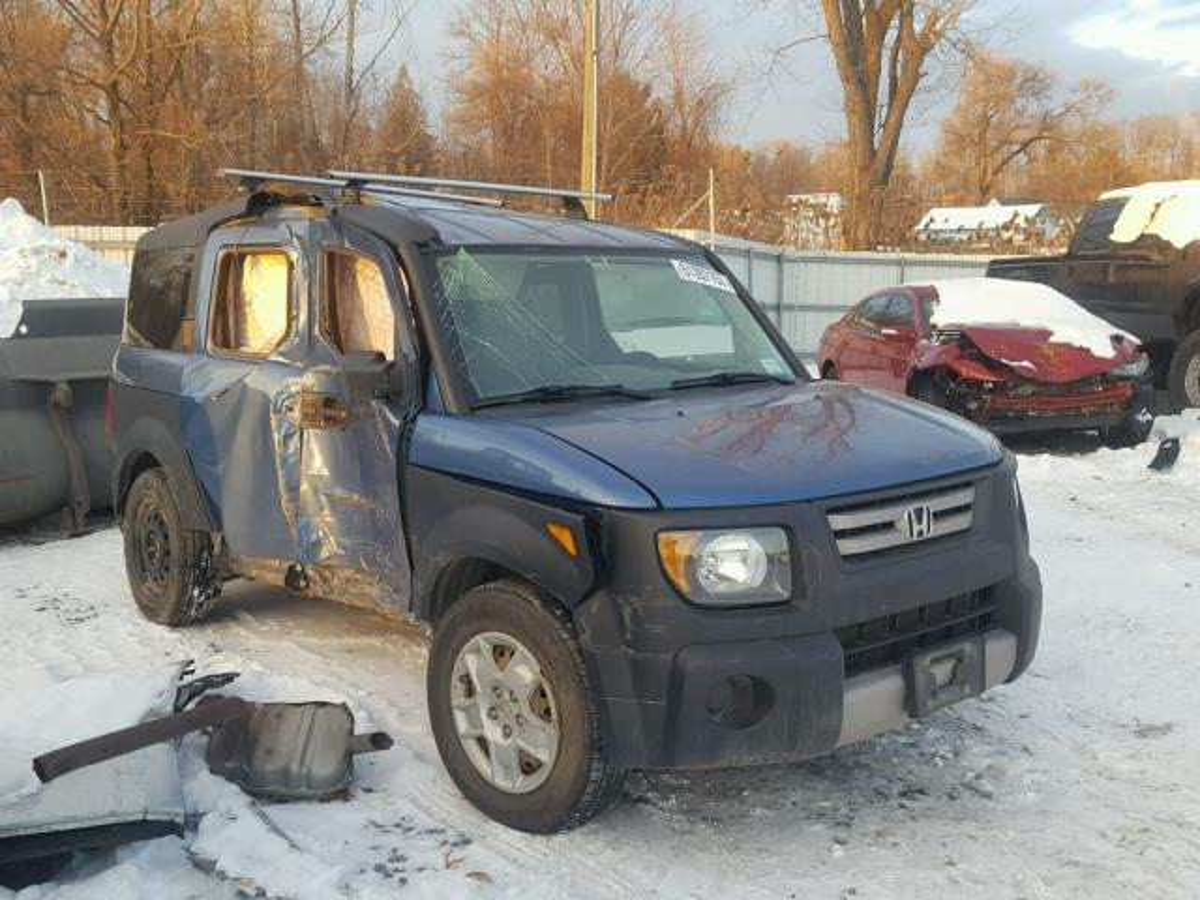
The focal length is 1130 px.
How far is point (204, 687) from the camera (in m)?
4.29
